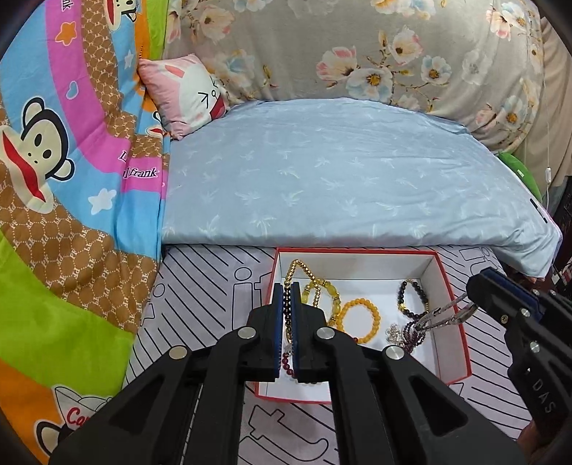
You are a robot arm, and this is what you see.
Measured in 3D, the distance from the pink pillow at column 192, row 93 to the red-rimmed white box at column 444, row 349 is 95.4 cm.
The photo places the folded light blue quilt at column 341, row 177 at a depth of 45.5 cm.
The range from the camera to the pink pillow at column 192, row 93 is 64.2 cm.
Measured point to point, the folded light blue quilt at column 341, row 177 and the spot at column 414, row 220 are 18.0 cm apart.
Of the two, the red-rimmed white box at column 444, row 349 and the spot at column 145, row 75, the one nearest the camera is the red-rimmed white box at column 444, row 349.
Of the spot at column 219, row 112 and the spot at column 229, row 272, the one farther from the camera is the spot at column 219, row 112.
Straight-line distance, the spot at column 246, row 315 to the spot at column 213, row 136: 59.3 cm.
